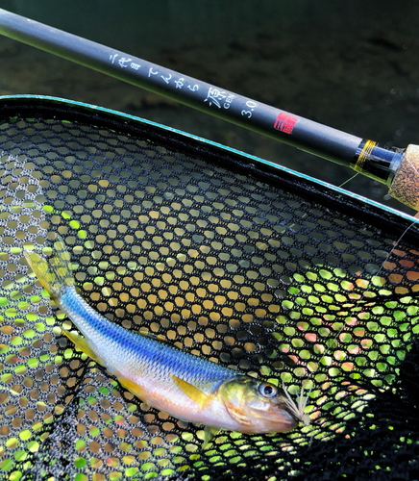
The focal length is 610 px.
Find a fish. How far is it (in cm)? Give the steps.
Position in the image: (166, 366)
Endpoints: (24, 254), (285, 431)
Apparent size = sqrt((285 - 24)**2 + (431 - 254)**2) = 315 px
Physical size ~ 11.8 cm
Depth = focal length * physical size / apparent size = 610 * 11.8 / 315 = 22.9 cm
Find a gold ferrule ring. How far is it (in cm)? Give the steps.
Position in the image: (364, 155)
Endpoints: (357, 171), (372, 140)
Apparent size = sqrt((372 - 357)**2 + (171 - 140)**2) = 34 px
Physical size ~ 1.3 cm
Depth = focal length * physical size / apparent size = 610 * 1.3 / 34 = 23.3 cm
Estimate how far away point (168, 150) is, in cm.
26.4
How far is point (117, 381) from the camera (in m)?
0.240
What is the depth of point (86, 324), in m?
0.240
